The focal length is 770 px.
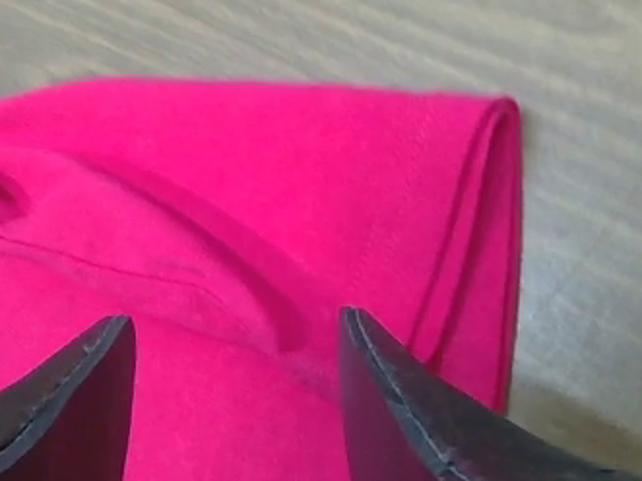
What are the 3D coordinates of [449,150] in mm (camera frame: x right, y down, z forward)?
(35, -25, 214)

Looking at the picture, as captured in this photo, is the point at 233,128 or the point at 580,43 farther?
the point at 233,128

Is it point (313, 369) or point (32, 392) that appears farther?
point (313, 369)

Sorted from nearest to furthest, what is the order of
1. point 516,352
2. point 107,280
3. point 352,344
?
point 352,344
point 516,352
point 107,280

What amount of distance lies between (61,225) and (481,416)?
195 mm

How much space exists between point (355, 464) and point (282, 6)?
0.18m

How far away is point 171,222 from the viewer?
0.24 m

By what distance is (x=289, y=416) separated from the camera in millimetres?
224

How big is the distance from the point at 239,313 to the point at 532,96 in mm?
102

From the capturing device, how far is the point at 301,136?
0.24 m

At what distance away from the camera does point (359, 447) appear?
0.404 feet

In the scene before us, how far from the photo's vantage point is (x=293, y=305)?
22.4 cm

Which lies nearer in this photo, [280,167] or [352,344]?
[352,344]

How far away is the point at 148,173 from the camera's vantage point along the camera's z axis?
257 millimetres

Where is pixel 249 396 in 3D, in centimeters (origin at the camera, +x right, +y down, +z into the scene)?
(-2.2, 4.7, 23.1)

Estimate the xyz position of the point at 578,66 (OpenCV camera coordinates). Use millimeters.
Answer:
(69, -46, 210)

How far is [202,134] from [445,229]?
9.5 centimetres

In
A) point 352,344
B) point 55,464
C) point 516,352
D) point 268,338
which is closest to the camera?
point 55,464

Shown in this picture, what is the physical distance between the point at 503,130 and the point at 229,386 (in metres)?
0.11

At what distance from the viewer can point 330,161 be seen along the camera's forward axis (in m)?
0.23

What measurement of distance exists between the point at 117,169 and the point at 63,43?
3.32 inches

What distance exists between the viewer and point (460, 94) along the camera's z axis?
220mm

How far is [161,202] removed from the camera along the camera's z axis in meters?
0.25
